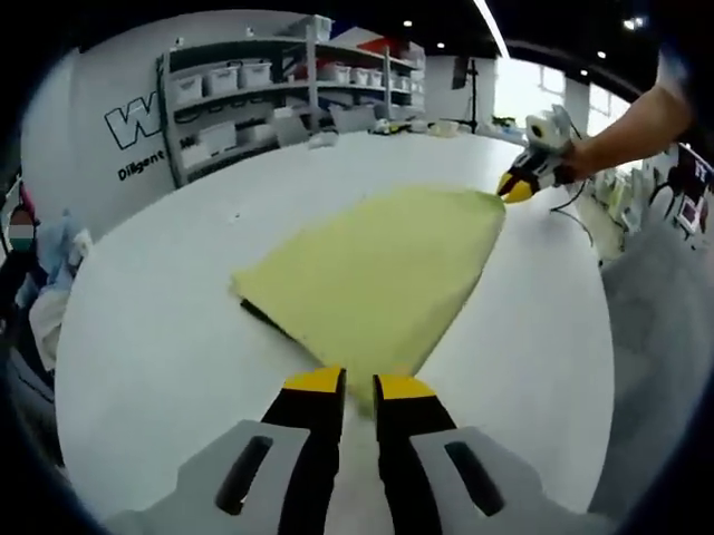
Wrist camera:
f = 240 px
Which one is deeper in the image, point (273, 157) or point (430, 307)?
Point (273, 157)
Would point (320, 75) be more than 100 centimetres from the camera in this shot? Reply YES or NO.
YES
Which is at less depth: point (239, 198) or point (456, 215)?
Point (456, 215)
